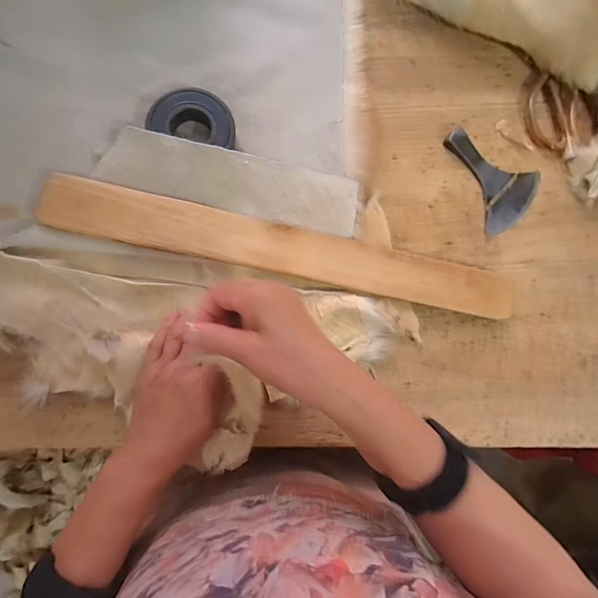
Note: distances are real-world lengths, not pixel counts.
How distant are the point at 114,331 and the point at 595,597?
40.4 centimetres

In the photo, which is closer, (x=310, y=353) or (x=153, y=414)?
(x=310, y=353)

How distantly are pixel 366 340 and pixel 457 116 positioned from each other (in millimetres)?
293

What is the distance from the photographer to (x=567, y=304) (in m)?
0.441

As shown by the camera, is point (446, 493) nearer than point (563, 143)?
Yes

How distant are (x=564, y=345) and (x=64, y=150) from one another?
1.919 ft

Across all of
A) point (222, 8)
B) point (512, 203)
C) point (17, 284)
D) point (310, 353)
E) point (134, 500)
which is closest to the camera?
point (310, 353)

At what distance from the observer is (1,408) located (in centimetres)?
32.1

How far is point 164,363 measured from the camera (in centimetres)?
32.0

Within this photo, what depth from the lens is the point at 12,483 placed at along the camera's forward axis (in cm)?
95.8

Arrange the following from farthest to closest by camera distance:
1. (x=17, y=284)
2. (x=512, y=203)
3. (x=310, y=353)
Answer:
1. (x=512, y=203)
2. (x=17, y=284)
3. (x=310, y=353)

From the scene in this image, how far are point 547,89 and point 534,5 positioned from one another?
0.099 metres

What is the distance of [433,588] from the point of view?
0.228 m

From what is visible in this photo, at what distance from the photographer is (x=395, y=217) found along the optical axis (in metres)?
0.405

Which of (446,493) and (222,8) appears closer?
(446,493)

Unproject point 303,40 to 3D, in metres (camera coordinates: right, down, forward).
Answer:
(0.004, -0.290, 0.380)

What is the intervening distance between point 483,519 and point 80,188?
1.374 feet

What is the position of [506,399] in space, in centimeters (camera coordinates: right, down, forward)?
(22.9, 11.0, 41.9)

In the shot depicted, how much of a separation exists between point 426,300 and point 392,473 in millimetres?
192

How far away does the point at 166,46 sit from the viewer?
362mm

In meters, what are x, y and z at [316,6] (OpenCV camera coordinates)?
(0.019, -0.331, 0.383)

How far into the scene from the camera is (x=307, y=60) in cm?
38.1

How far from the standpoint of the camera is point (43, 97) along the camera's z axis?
0.325 m
